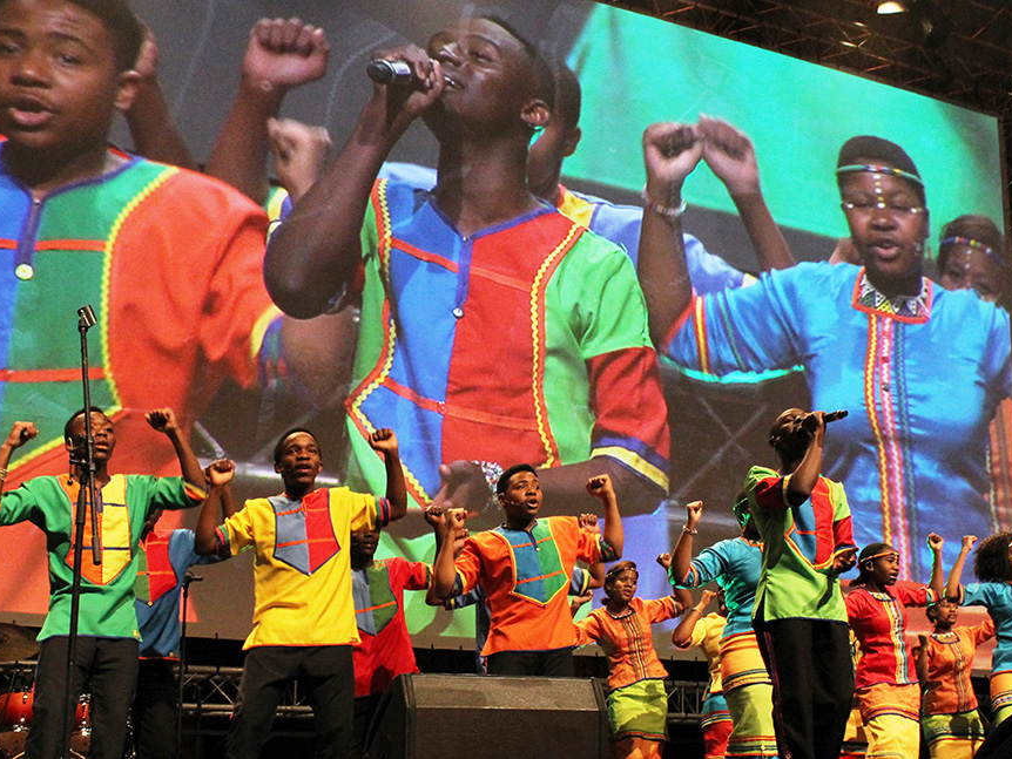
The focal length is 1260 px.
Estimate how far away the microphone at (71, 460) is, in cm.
447.3
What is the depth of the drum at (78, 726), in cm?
611.3
